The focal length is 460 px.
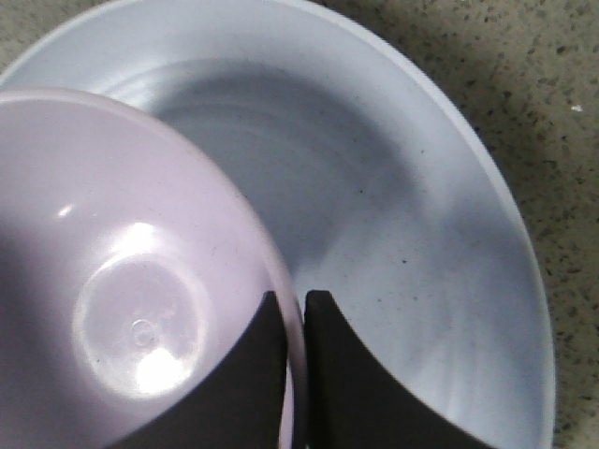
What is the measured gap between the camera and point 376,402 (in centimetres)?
7.0

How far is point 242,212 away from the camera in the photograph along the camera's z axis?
0.10m

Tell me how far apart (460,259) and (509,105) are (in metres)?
0.05

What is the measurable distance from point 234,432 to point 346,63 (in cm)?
10.7

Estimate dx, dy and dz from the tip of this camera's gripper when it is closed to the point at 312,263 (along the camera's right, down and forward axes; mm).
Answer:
(4, -13, 31)

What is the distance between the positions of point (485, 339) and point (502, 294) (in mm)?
13

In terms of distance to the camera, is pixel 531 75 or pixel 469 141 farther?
pixel 531 75

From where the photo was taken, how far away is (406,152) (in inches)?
5.32

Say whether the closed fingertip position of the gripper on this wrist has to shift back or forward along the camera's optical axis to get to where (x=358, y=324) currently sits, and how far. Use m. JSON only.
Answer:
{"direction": "forward", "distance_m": 0.024}

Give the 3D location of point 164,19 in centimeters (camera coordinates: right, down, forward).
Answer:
(-4.7, -6.6, 16.0)

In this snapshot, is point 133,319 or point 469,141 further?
point 133,319

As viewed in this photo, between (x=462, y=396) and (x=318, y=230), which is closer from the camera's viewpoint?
(x=462, y=396)

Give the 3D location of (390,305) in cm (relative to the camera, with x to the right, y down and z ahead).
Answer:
(2.7, 2.9, 14.2)

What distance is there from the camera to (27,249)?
0.494ft

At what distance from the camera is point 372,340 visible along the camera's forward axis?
14.3 cm

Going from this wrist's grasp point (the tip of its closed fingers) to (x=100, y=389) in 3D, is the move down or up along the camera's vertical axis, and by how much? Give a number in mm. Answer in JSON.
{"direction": "down", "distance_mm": 29}

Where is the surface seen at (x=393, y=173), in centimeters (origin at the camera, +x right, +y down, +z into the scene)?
(2.8, -1.1, 14.0)

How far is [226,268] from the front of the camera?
140 millimetres

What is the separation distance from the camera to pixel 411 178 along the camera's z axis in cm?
13.7

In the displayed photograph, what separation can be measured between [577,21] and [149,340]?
0.17 m

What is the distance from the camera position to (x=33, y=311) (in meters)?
0.15

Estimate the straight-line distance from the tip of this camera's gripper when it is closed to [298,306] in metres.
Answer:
0.02

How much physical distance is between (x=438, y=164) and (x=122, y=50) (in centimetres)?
12.0

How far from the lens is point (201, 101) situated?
16.5 cm

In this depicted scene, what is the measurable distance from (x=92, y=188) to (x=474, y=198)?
4.42 inches
